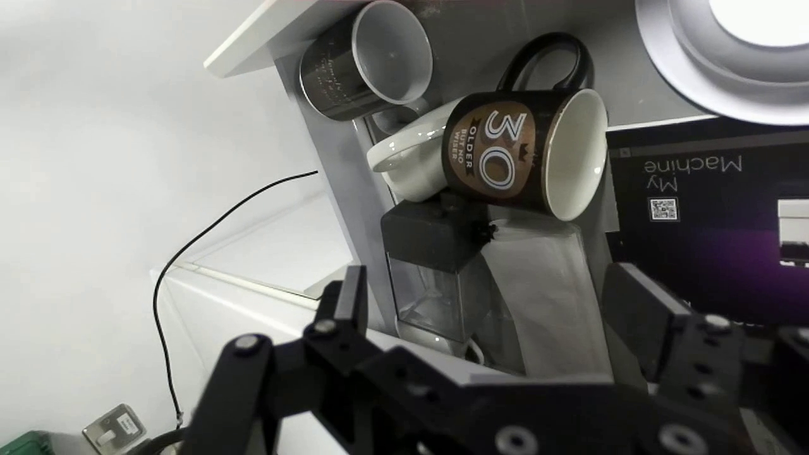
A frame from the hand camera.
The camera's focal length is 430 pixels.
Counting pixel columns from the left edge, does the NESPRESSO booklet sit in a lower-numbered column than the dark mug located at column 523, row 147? no
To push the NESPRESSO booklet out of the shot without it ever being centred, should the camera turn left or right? left
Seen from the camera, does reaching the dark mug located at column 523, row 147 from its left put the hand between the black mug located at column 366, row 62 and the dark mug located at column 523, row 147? yes
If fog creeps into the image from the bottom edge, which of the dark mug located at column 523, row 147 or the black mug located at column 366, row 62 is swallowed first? the dark mug
